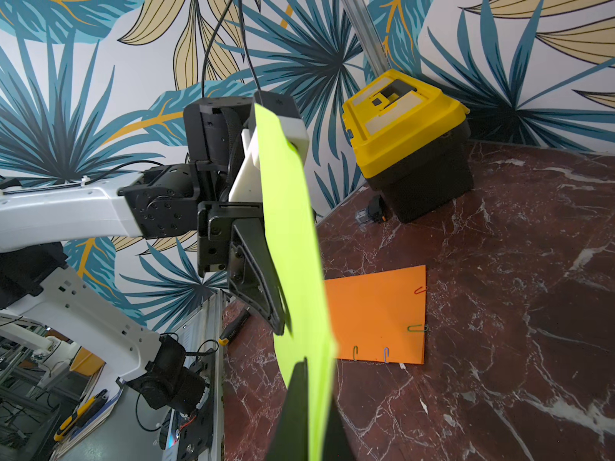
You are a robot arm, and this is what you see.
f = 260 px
From the lens, the orange document is about 429 mm away.
Seen from the wrist camera, the orange document is offset from the fingertips by 112 mm right.
